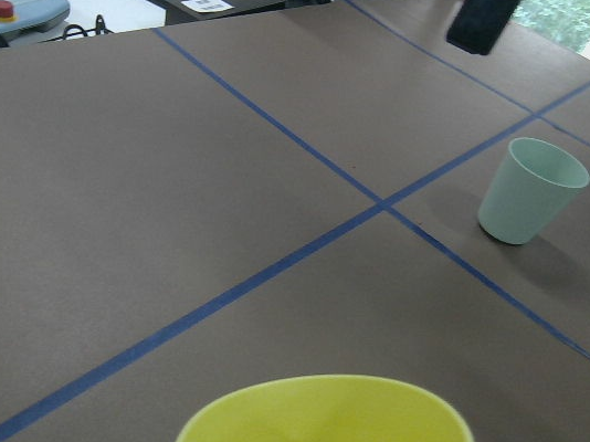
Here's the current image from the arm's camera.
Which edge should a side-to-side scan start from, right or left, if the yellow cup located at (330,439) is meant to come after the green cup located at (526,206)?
Right
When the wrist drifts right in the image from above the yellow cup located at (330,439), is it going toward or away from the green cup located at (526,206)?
Toward
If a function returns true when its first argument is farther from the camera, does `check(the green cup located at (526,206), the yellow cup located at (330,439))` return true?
Yes
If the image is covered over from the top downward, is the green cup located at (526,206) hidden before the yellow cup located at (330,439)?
Yes
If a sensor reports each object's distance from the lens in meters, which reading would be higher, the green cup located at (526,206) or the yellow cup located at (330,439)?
The green cup
